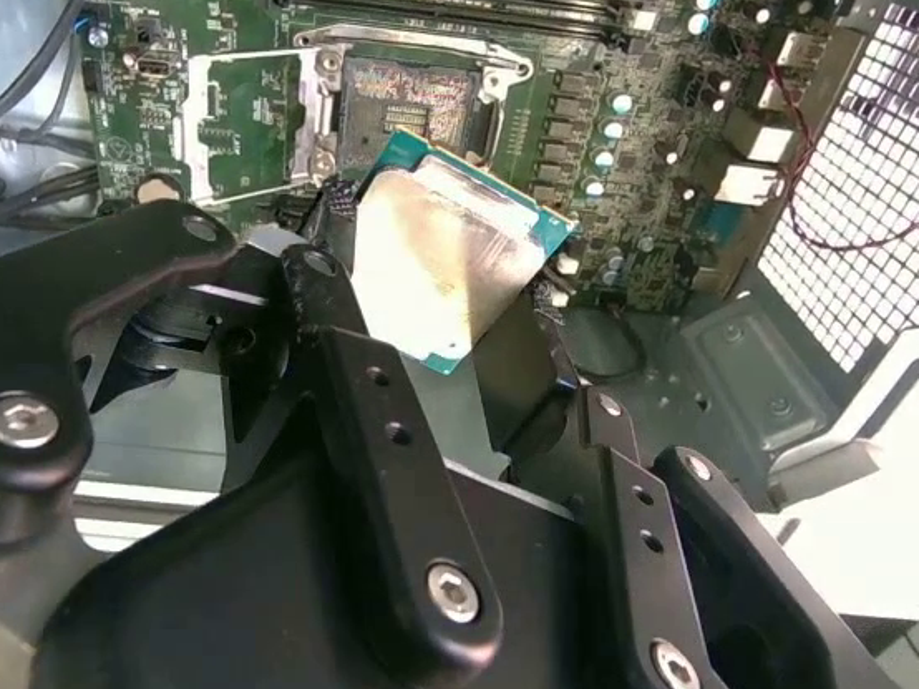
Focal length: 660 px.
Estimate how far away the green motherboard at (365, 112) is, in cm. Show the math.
Physical span ≈ 30.0 cm
Endpoints: (92, 112), (780, 112)
Apparent span = 780 - 92 = 688 px
Depth = focal length · physical span / apparent span = 660 · 30.0 / 688 = 28.8 cm
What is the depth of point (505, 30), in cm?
27.3
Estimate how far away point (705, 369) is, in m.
0.283
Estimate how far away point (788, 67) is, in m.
0.265
